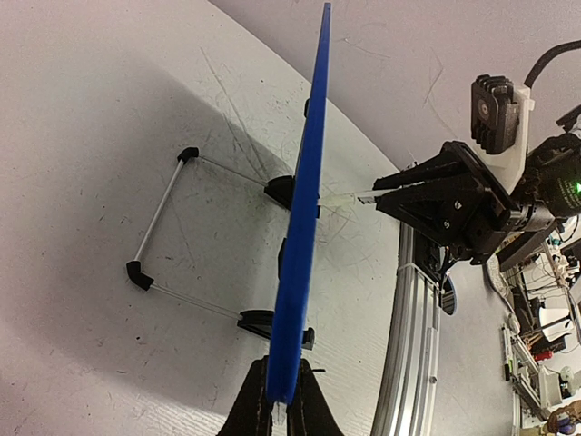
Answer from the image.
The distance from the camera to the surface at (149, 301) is 0.219 m.
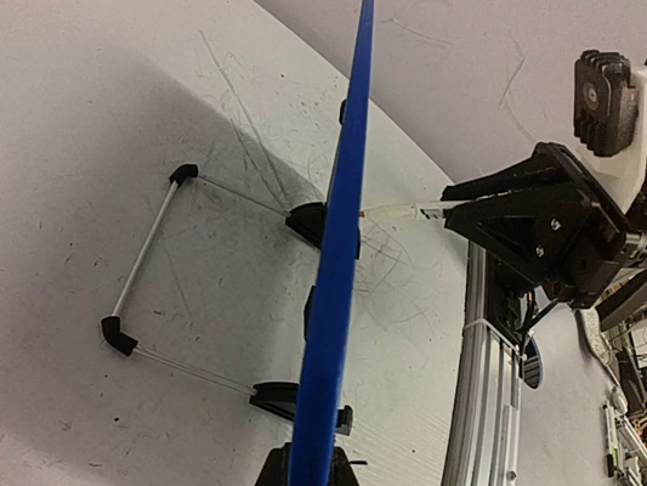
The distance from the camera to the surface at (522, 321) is 0.524 m.
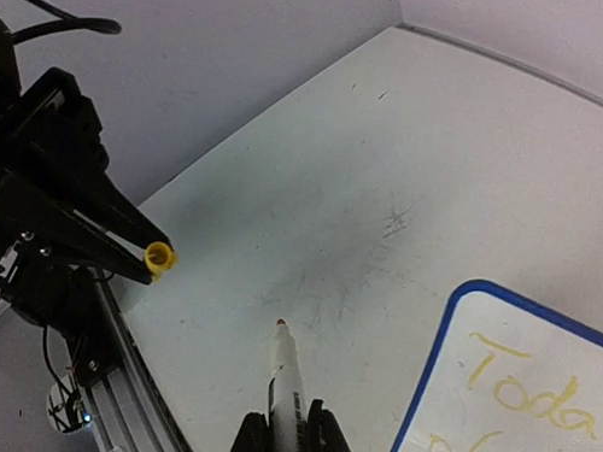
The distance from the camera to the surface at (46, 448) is 0.412 m.
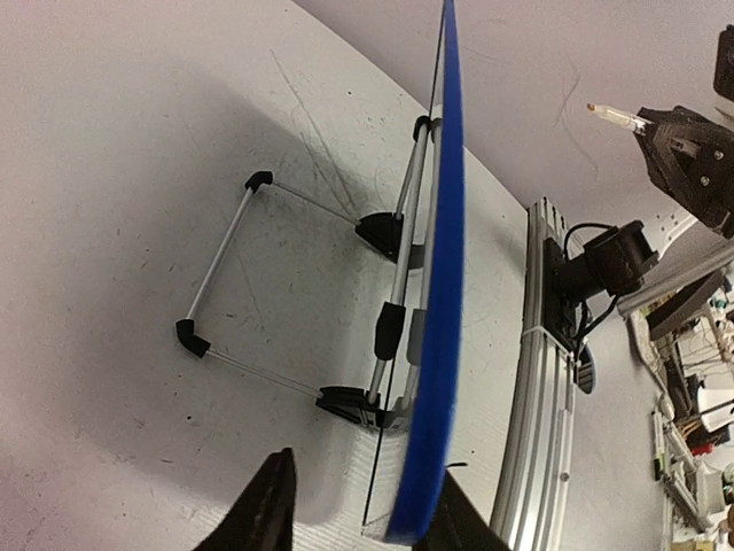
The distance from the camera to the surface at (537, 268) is 0.527 m.
